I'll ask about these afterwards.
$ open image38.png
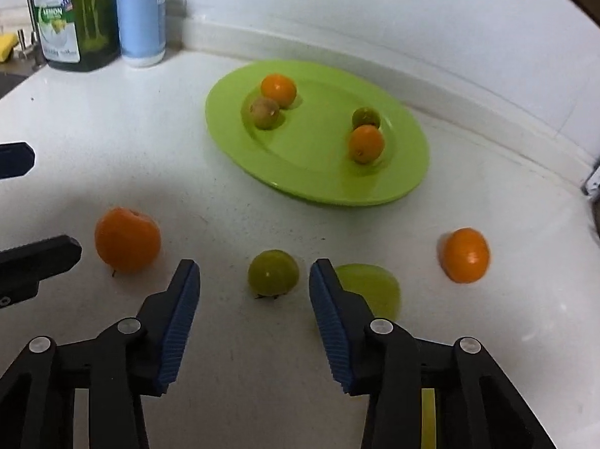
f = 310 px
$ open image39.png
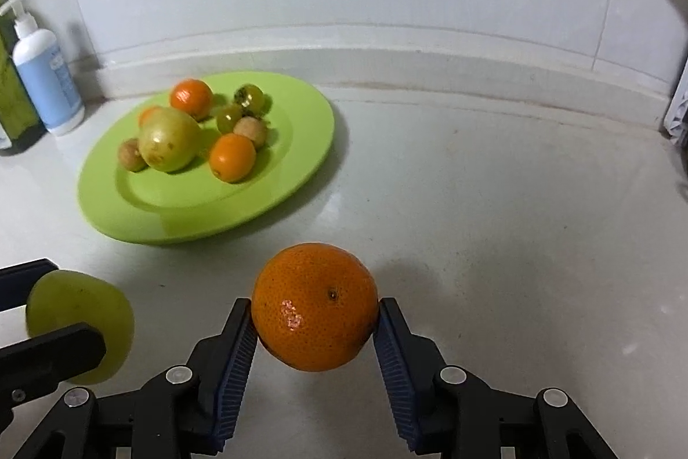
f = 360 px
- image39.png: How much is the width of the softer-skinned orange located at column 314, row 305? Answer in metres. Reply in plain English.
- Looks like 0.040 metres.
